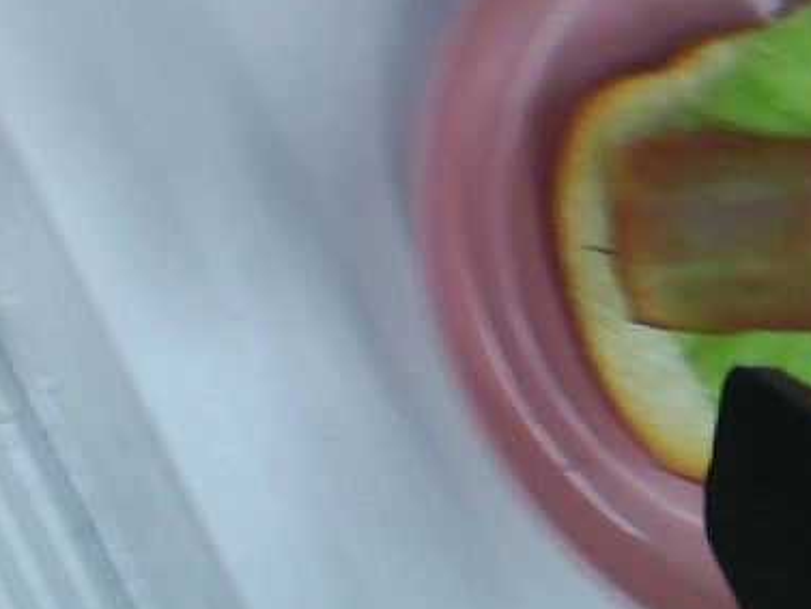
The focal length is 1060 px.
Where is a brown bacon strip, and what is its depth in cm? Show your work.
Position in the image: (741, 229)
Opposite edges: (791, 328), (794, 141)
Apparent size = √((794 − 791)² + (328 − 141)²) = 187 px
Actual size ≈ 4.2 cm
Distance = focal length × actual size / apparent size = 1060 × 4.2 / 187 = 23.8 cm
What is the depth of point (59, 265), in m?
0.28
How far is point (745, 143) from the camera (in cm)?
23.6
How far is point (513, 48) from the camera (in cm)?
26.0
